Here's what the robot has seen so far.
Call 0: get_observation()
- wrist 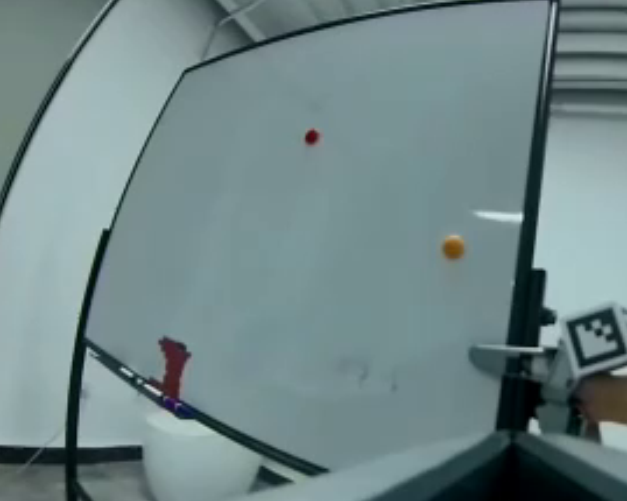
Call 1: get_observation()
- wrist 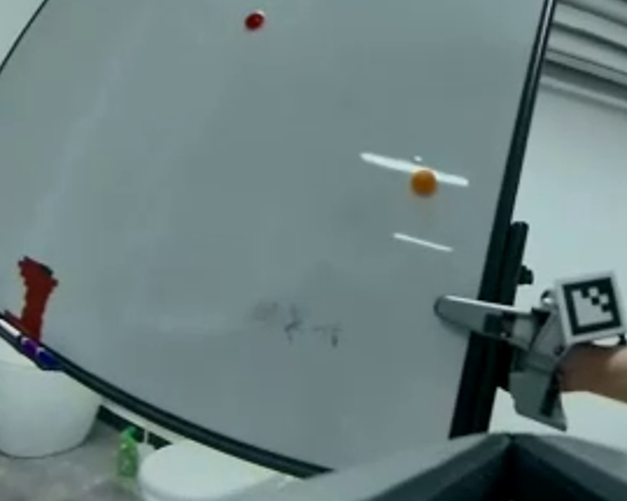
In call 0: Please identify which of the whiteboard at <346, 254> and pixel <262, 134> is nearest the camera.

the whiteboard at <346, 254>

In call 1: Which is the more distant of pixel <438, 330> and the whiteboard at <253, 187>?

the whiteboard at <253, 187>

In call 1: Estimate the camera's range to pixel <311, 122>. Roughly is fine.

around 18 inches

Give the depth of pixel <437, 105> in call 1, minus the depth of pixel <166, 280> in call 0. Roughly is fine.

-16 inches

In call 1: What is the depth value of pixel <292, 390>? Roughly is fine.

around 16 inches

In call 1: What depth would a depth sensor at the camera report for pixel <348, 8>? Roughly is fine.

around 19 inches

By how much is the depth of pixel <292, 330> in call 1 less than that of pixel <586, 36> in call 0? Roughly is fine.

27 inches

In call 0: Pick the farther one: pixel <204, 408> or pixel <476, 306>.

pixel <204, 408>

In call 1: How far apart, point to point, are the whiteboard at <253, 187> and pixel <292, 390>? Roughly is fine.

around 10 inches

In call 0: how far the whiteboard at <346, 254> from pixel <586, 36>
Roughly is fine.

around 62 inches

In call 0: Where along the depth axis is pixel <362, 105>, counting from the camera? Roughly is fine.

around 25 inches

